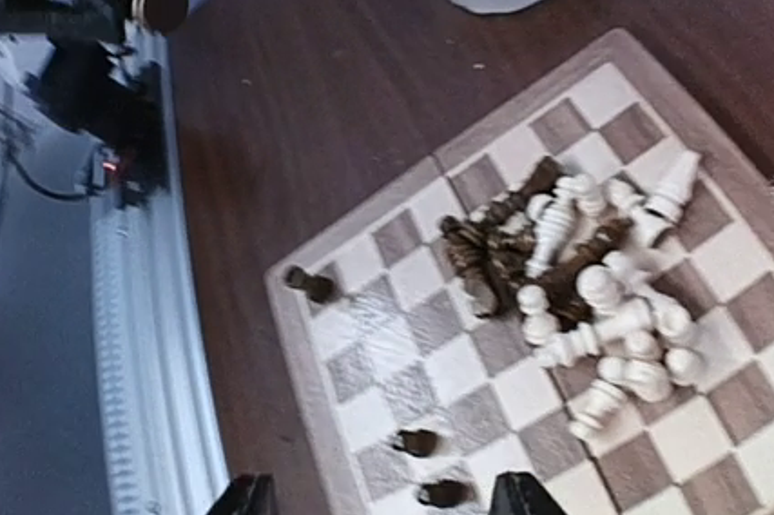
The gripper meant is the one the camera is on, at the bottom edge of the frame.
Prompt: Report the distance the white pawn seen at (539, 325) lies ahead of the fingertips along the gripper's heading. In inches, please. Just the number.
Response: 6.3

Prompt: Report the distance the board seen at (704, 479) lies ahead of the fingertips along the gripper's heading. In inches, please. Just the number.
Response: 3.4

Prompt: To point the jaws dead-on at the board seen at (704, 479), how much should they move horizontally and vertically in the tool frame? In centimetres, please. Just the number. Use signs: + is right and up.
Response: 14.3, -12.3

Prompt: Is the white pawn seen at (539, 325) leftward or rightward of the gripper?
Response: right

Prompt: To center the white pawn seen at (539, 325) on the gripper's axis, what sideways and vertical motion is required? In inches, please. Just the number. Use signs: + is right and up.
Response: 2.9, -3.4

